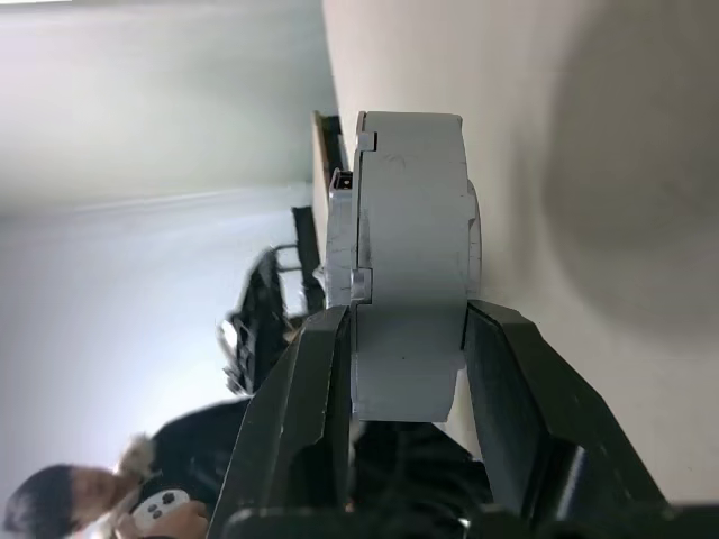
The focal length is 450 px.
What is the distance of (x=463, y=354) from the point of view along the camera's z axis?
99 millimetres

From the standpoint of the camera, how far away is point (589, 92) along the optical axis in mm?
129

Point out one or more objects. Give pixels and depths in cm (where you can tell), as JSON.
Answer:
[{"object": "person", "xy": [66, 505]}, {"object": "lid", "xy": [340, 240], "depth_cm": 10.3}]

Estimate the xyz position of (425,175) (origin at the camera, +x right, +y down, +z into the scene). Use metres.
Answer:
(0.016, -0.021, 0.099)

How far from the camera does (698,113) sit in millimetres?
96

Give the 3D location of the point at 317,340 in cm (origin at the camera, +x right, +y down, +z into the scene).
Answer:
(-0.7, 1.3, 7.7)

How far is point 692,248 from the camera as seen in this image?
102 mm

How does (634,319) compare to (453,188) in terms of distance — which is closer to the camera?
(453,188)

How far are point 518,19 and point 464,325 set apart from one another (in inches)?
4.95

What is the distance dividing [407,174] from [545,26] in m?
0.090

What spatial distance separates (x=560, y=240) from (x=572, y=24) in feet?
0.224

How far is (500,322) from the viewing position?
0.260ft

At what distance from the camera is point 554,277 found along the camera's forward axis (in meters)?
0.159

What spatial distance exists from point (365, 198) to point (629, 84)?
7.8 centimetres

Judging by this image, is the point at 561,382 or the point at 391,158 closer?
the point at 561,382

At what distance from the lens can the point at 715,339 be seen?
0.101m

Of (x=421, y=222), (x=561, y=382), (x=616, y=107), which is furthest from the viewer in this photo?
(x=616, y=107)

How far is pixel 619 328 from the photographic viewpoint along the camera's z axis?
0.131 m
